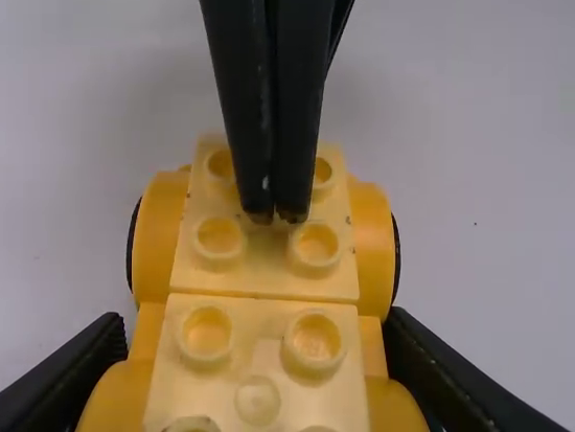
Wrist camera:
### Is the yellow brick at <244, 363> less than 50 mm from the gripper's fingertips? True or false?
true

